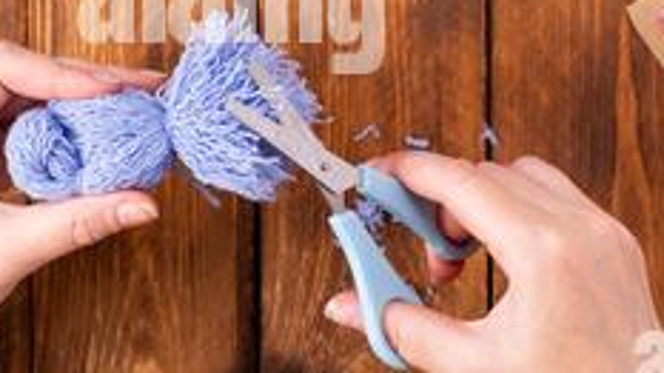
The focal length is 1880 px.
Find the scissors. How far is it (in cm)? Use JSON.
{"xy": [346, 217], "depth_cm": 75.4}
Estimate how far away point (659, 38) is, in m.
0.878
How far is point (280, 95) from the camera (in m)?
0.750
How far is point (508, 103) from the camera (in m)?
0.878
